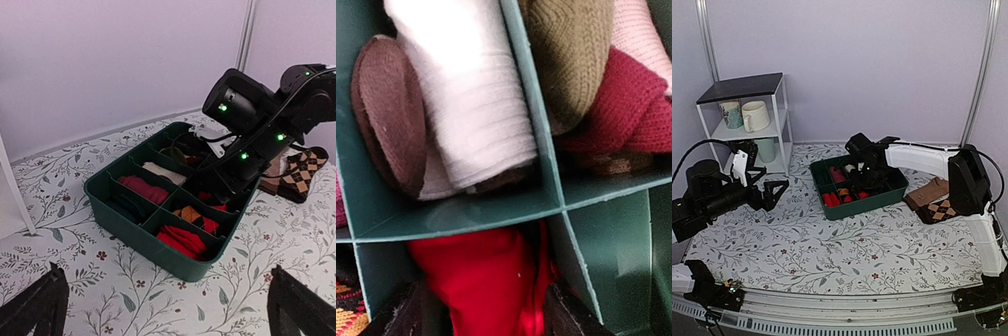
The z-distance from the camera to the socks seen at <493, 293> is 9 cm.
From where the picture was taken, the spot at <443, 206> is about 9 cm away.
Seen from the camera, the spot at <340, 277> lies at a depth of 8 cm.
Measured from the camera, the closer of the spot at <634, 77> and the spot at <464, 152> is the spot at <634, 77>.
The 3D distance between the socks seen at <493, 293> and the spot at <443, 206> comes to 4 cm.
The distance between the lens and the spot at <601, 277> is 13 cm.
